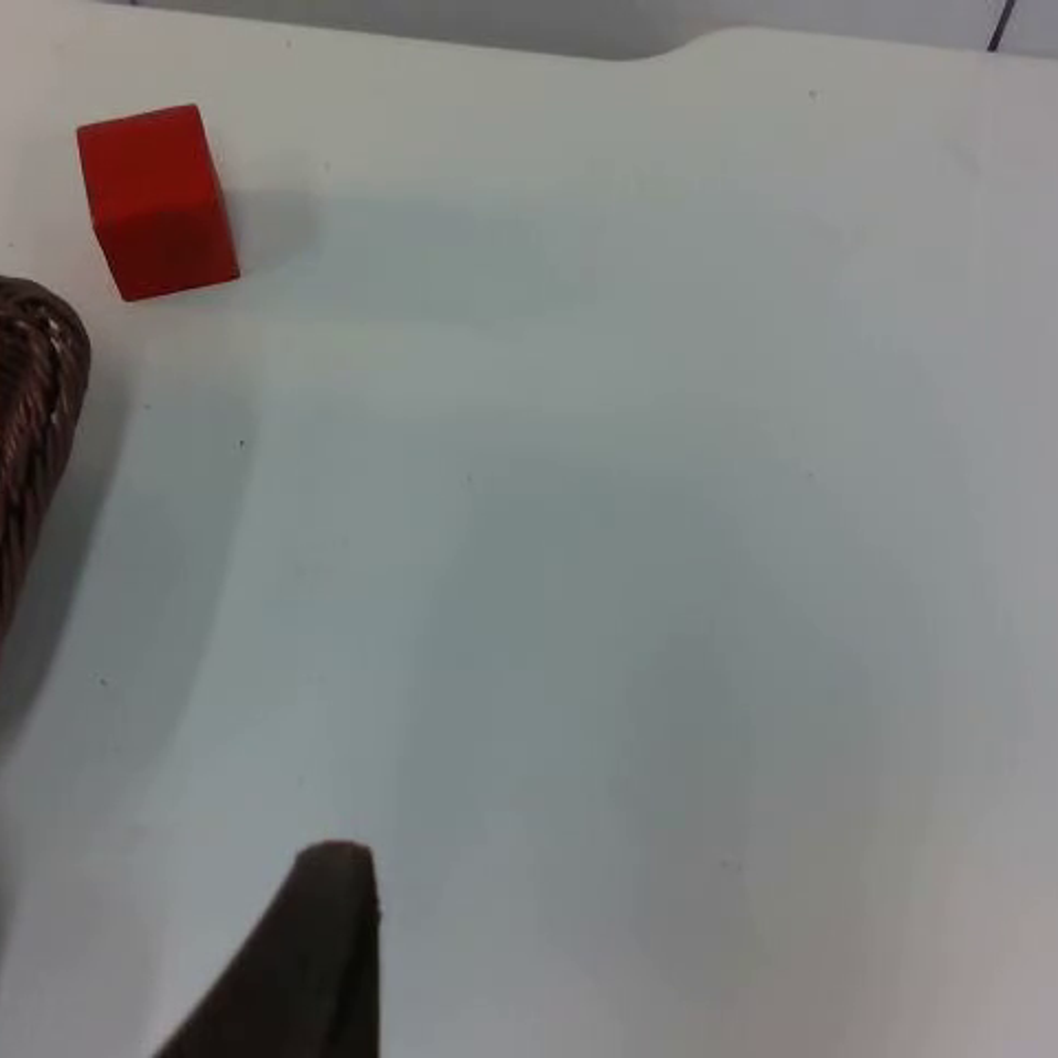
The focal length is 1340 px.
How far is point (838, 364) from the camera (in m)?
0.521
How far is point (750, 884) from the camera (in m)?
0.433
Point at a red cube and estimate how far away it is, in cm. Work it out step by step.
Location: (157, 199)
Opposite edges: (90, 217), (222, 189)
Span in pixels = sqrt((222 - 90)^2 + (217 - 189)^2) = 135 px
True span: about 5.0 cm
Distance from the camera = focal length * true span / span in pixels = 1340 * 5.0 / 135 = 49.6 cm
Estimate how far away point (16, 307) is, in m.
0.464
